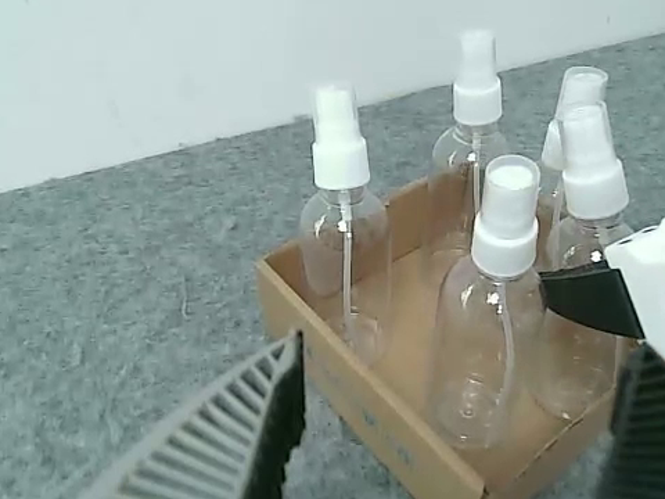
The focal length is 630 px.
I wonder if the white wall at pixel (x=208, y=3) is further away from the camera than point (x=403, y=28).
Nope.

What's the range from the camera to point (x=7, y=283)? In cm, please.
About 45.1 centimeters.

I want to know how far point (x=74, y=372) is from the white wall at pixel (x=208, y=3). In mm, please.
About 305 millimeters.

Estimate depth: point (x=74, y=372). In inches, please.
About 15.6 inches.

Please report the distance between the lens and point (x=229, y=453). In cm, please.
About 9.8 centimeters.

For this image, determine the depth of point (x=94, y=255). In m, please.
About 0.468 meters.

